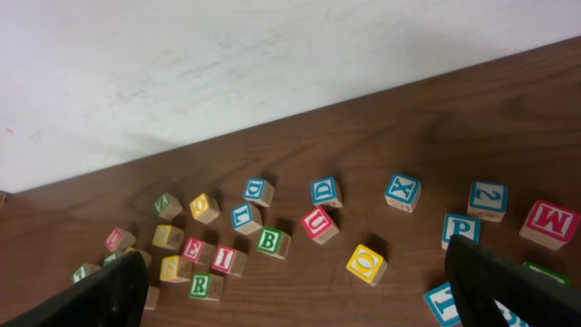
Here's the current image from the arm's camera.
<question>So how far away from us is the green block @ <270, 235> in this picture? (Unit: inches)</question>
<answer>14 in</answer>
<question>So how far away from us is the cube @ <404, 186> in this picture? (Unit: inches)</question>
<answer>13 in</answer>
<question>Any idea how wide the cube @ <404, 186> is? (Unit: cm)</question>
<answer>3 cm</answer>
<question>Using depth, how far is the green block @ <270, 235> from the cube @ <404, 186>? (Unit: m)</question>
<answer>0.17 m</answer>
